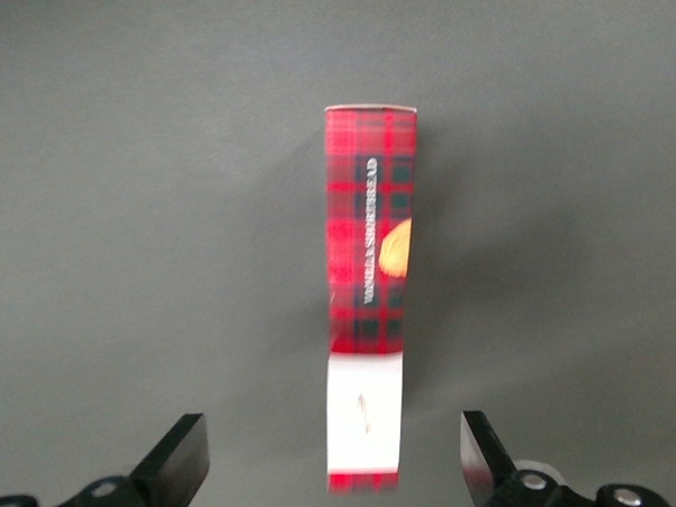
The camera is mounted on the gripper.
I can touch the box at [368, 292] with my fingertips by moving 0.6 in to the right, 1.4 in up and 2.2 in forward.
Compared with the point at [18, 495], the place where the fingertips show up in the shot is higher.
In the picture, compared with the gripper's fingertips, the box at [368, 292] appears higher.
